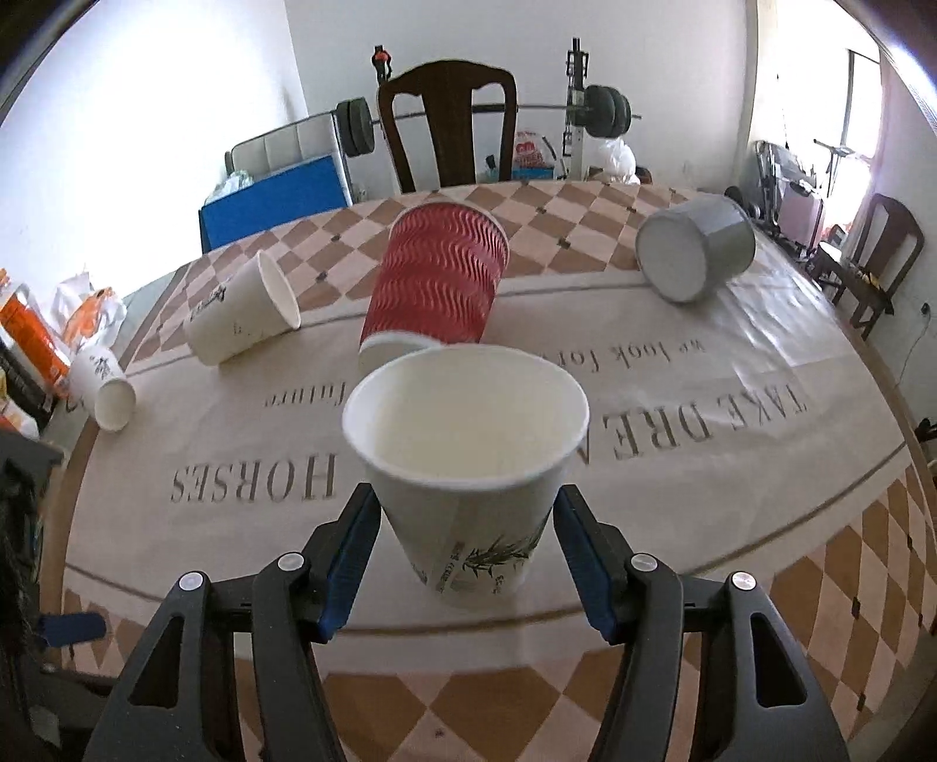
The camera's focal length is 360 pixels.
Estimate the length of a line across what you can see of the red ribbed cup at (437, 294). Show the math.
Real size ≈ 7.0 cm
Endpoints: (378, 277), (490, 310)
Size in pixels = √((490 - 378)² + (310 - 277)²) = 117 px
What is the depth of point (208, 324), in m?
0.227
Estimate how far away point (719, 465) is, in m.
0.177
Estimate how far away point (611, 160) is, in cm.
150.0
